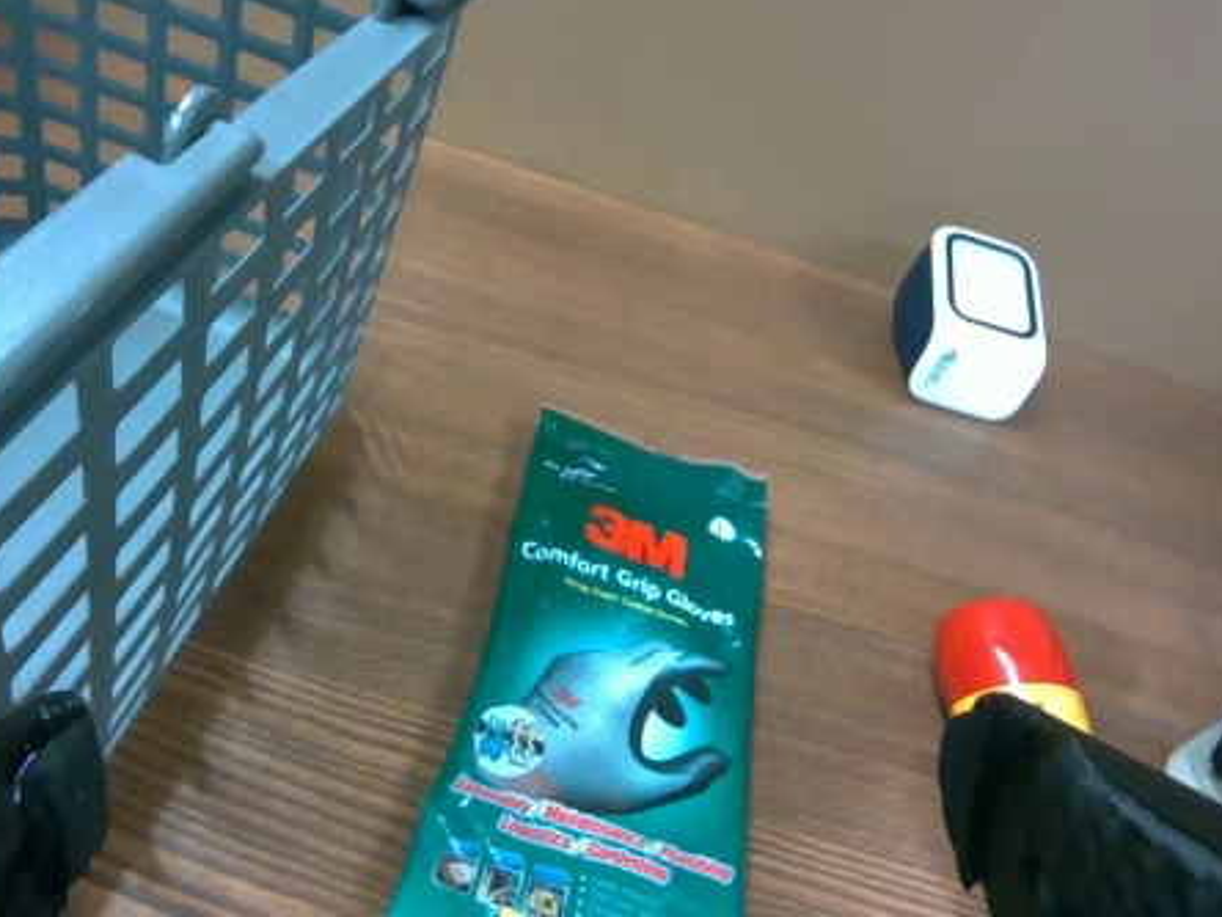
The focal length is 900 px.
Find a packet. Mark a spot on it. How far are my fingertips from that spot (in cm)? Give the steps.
Where the fingertips would meet: at (529, 740), depth: about 9.5 cm
Packet: at (584, 808), depth: about 35.6 cm
Forward = object depth - fingertip depth = 35.6 - 9.5 = 26.1 cm
Right of the fingertips: about 2.0 cm
Down from the fingertips: about 12.0 cm
Straight-line distance = sqrt(forward^2 + right^2 + down^2) = sqrt(26.1^2 + 2.0^2 + 12.0^2) = 28.8 cm
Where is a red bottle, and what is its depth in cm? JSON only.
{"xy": [994, 651], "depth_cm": 43.6}
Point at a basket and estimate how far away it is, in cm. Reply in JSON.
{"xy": [34, 141], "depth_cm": 46.3}
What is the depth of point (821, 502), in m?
0.550
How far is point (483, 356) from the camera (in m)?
0.563
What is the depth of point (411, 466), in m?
0.483
